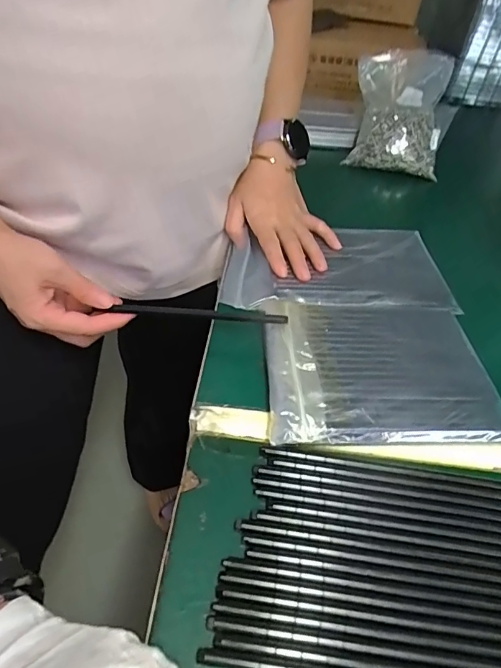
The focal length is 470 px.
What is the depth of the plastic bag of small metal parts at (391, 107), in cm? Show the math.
Edge pixels: (409, 50), (389, 170)
Real span ~ 19.1 cm
Apparent span = sqrt((409 - 389)**2 + (170 - 50)**2) = 122 px
Distance = focal length * real span / apparent span = 470 * 19.1 / 122 = 73.6 cm
